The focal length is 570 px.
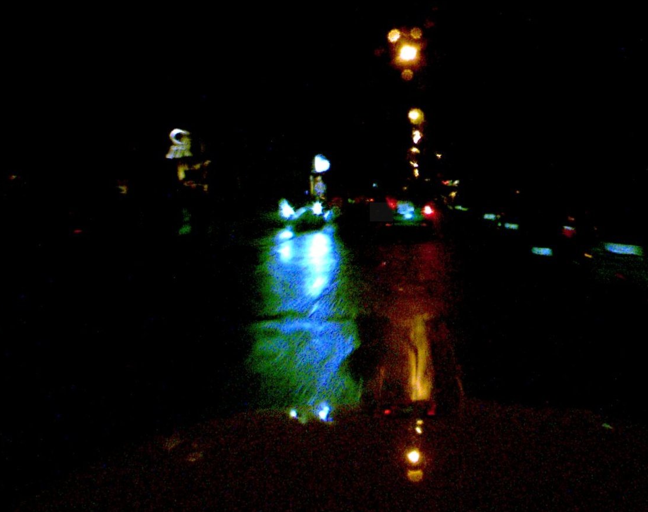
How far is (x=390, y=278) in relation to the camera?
34.4 ft

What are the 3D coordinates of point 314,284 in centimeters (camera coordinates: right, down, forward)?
(-14, 47, 968)

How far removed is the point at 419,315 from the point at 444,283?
205cm

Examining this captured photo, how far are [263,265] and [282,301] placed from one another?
156 inches

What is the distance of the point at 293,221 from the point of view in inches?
1022

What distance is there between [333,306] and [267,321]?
1014mm

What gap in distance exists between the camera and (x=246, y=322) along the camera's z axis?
296 inches

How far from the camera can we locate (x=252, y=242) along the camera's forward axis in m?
17.9

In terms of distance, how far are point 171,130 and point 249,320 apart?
1329 centimetres

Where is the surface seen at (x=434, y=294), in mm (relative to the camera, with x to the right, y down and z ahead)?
(1686, 592, 8755)

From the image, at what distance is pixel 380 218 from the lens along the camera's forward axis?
63.1 ft

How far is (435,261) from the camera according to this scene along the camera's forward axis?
12540 mm

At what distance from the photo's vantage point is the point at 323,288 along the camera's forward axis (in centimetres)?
942

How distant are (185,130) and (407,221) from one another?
778 cm

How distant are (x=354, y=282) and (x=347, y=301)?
142 centimetres

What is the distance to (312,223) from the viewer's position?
26076mm

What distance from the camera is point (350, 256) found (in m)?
13.6

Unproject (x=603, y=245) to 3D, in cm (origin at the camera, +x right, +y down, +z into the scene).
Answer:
(352, -10, 689)
